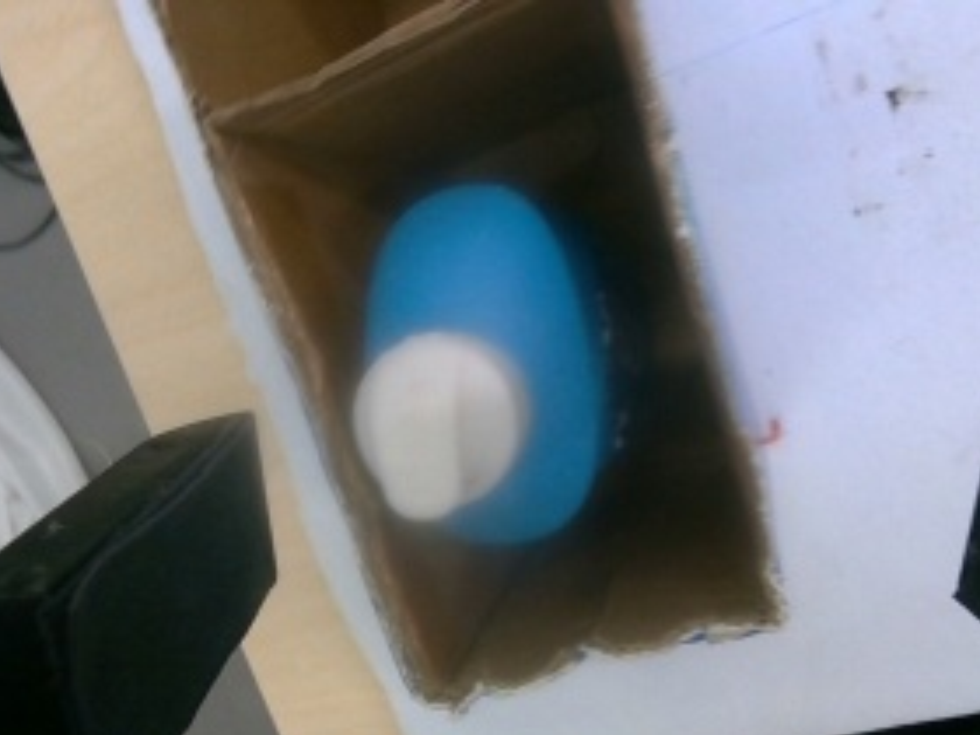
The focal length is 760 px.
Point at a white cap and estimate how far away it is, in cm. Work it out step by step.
Pixel: (442, 397)
Edges: (364, 458), (521, 379)
Size in the image = sqrt((521 - 364)^2 + (458 - 379)^2) = 176 px
Real size: about 3.2 cm
Distance = focal length * real size / size in the image = 760 * 3.2 / 176 = 13.8 cm
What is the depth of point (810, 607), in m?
0.328
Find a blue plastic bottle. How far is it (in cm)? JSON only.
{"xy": [484, 435], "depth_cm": 13.5}
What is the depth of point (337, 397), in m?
0.186
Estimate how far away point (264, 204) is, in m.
0.179
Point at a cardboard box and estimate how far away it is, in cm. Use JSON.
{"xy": [372, 99], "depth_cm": 18.4}
